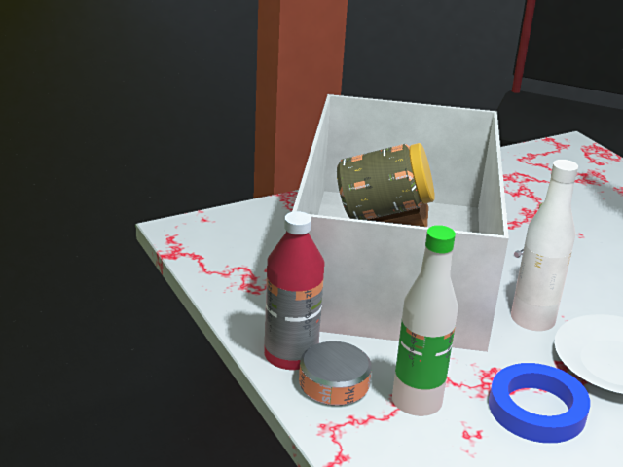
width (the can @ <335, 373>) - 0.082 m
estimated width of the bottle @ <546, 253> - 0.058 m
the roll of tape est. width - 0.110 m
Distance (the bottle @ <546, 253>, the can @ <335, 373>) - 0.314 m
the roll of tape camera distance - 1.065 m
